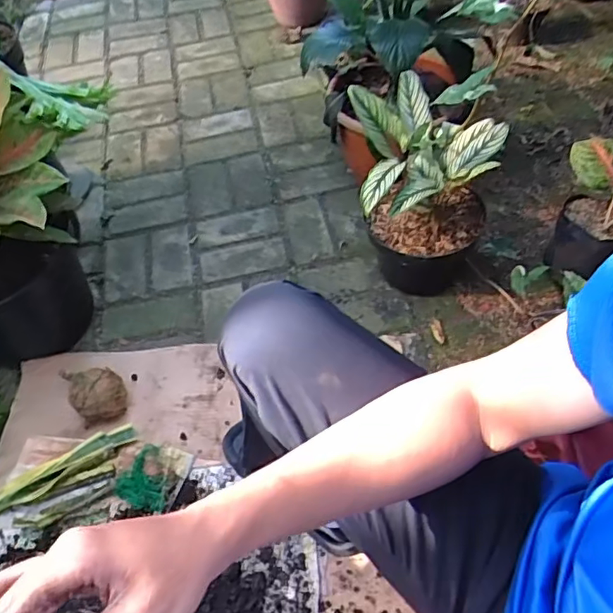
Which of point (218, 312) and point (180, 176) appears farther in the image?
point (180, 176)

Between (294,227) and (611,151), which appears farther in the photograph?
(294,227)

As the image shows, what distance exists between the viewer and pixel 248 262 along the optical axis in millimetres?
1190

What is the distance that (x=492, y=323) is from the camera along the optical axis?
3.412 ft

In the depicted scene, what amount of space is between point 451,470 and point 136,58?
5.834ft

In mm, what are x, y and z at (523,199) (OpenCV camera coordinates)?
(483, -238, 1227)

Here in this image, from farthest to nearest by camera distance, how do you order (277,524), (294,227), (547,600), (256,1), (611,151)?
1. (256,1)
2. (294,227)
3. (611,151)
4. (547,600)
5. (277,524)

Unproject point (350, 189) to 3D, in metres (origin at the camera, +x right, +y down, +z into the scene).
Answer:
(0.103, -0.272, 1.284)

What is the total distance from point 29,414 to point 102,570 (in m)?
0.823

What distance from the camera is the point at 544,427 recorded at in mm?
390

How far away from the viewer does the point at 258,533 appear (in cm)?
34.5

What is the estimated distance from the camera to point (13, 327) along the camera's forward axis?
96.8cm

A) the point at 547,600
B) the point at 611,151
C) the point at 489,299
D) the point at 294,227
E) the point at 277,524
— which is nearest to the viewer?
the point at 277,524

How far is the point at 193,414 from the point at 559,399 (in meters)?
0.728

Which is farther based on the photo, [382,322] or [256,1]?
[256,1]

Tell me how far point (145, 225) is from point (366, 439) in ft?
3.400

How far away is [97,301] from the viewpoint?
45.61 inches

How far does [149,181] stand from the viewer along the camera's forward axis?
141.2 cm

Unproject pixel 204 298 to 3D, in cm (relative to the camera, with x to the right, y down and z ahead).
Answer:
(-21.2, -1.7, 114.8)

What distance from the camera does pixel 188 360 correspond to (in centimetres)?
105.0

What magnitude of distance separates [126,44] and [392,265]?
1368 millimetres

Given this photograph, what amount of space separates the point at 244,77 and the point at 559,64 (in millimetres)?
879

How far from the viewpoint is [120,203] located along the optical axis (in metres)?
1.362
